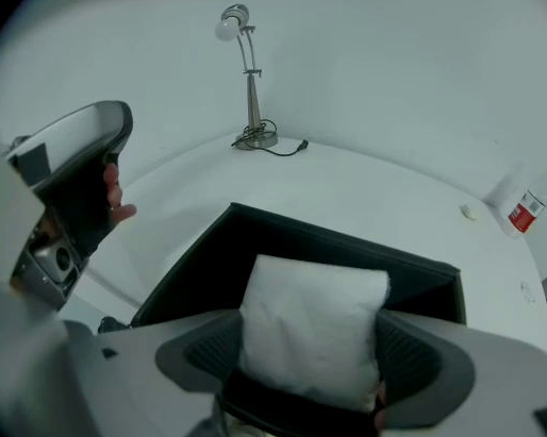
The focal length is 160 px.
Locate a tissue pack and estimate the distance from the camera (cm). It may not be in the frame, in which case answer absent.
(x=313, y=326), 6.6 cm
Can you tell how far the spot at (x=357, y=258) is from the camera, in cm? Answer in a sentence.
The camera depth at the spot at (x=357, y=258) is 10.7 cm.
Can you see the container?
Yes
